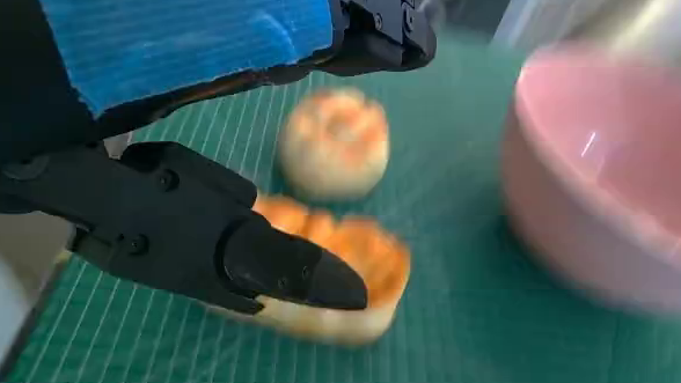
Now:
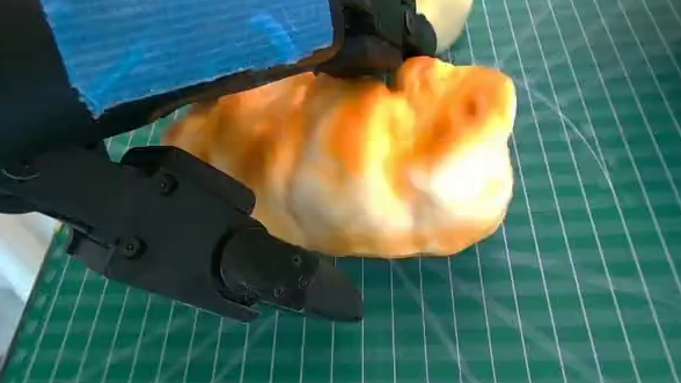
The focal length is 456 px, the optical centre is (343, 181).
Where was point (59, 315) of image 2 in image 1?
[67, 320]
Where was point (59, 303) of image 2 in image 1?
[66, 315]
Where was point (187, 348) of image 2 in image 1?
[169, 361]
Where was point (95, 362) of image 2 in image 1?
[96, 362]
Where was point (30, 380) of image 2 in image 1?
[39, 369]
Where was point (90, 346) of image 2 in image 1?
[92, 350]
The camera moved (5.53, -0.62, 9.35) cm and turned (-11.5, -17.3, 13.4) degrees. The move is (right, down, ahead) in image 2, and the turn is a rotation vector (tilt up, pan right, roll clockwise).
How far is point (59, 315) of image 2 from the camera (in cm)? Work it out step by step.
Match in image 1: (67, 320)
Lens distortion: small
Without the rotation = (67, 320) rotated by (11.5, 17.3, -13.4) degrees = (260, 251)
Disparity in x = 260 − 59 = 201 px
Pixels from centre = 260 − 343 = -83 px
Depth = (focal length × move right − pixels from centre × move ahead) ÷ disparity = (456 × 5.53 − (-83) × 9.35) ÷ 201 = (2521.68 − (-776.05)) ÷ 201 = 3297.73 ÷ 201 = 16.4 cm
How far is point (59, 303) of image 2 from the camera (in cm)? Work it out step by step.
Match in image 1: (66, 315)
Lens distortion: small
Without the rotation = (66, 315) rotated by (11.5, 17.3, -13.4) degrees = (258, 247)
Disparity in x = 258 − 59 = 199 px
Pixels from centre = 258 − 343 = -85 px
Depth = (focal length × move right − pixels from centre × move ahead) ÷ disparity = (456 × 5.53 − (-85) × 9.35) ÷ 199 = (2521.68 − (-794.75)) ÷ 199 = 3316.43 ÷ 199 = 16.7 cm
